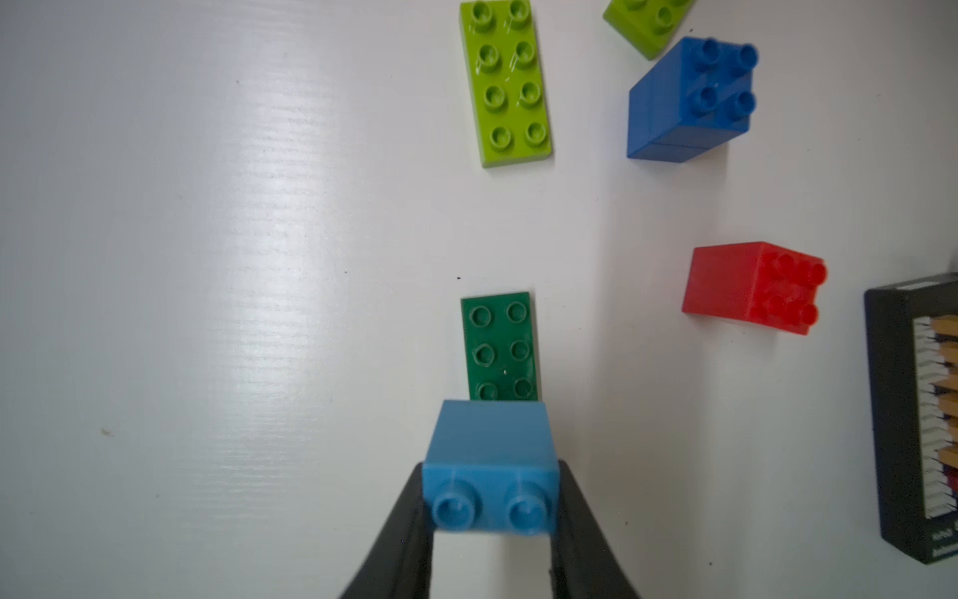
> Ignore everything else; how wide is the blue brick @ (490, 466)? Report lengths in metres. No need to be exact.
0.03 metres
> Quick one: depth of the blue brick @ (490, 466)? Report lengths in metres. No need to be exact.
0.08 metres
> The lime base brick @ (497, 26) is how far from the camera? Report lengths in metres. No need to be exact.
0.15 metres
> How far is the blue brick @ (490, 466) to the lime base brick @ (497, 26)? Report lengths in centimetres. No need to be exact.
16 centimetres
